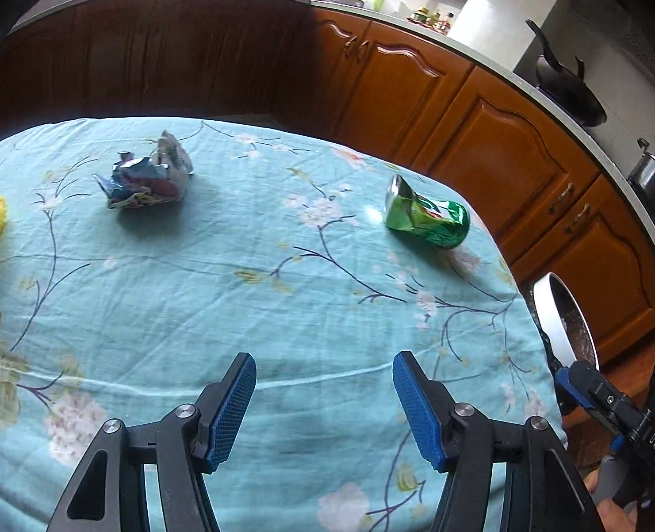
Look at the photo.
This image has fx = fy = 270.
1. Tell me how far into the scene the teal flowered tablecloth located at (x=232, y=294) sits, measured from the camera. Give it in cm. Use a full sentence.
From the viewpoint of this photo, the teal flowered tablecloth located at (x=232, y=294) is 15.8 centimetres away.
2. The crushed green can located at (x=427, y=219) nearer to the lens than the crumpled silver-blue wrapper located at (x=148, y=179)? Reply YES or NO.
NO
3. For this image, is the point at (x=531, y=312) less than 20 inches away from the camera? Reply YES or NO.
YES
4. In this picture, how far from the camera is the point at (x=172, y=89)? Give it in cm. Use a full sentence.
Seen from the camera, the point at (x=172, y=89) lies at a depth of 90.2 centimetres.
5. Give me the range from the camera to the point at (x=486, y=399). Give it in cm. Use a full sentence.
The estimated depth of the point at (x=486, y=399) from the camera is 17.6 centimetres.
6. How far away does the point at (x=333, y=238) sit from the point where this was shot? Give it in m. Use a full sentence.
The depth of the point at (x=333, y=238) is 0.223 metres.
